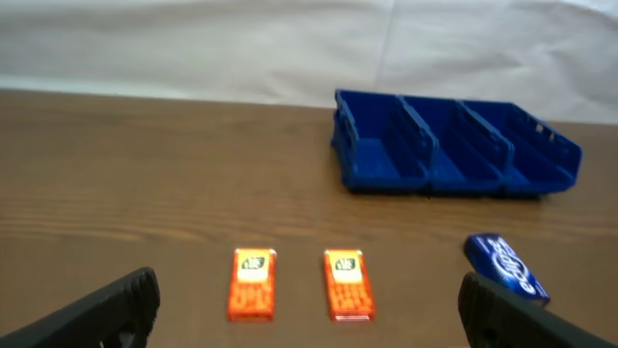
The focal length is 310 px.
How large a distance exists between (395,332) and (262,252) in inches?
5.19

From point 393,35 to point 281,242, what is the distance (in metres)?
0.414

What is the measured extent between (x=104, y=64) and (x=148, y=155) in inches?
9.46

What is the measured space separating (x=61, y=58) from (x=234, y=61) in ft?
0.964

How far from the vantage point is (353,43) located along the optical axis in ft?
1.766

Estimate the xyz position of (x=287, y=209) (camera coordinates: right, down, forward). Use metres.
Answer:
(-0.017, 0.040, 0.367)

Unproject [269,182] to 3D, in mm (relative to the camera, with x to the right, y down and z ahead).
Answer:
(-42, 9, 406)

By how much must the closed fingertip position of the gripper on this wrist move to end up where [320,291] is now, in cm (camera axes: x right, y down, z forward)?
(1.6, 7.0, 18.6)

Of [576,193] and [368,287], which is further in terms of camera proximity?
[576,193]

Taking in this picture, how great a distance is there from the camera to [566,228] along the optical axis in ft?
1.269

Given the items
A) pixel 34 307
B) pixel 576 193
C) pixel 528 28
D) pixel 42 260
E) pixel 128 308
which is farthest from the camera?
pixel 528 28

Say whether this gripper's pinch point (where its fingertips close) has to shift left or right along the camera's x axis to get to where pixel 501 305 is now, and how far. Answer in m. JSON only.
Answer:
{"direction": "right", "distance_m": 0.047}

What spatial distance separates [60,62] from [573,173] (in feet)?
2.616

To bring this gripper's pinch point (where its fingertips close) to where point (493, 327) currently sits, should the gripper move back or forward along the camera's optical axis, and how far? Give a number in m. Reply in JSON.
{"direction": "back", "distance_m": 0.023}

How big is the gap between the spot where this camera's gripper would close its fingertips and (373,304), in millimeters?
194

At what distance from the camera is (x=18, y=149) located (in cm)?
40.7

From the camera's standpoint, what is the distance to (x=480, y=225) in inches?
14.70

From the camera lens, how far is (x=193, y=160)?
0.428 m

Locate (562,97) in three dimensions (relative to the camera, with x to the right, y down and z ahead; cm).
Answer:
(53.0, -15.8, 63.1)

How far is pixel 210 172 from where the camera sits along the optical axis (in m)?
0.411

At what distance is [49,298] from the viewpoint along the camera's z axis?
0.250 m

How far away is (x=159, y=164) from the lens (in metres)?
0.412

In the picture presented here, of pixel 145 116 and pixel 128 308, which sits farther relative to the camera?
pixel 145 116

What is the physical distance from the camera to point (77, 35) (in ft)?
1.678

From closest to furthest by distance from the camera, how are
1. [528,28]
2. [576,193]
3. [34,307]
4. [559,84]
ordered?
[34,307], [576,193], [528,28], [559,84]

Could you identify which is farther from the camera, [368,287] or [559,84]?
[559,84]

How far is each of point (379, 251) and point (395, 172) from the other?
0.512 feet
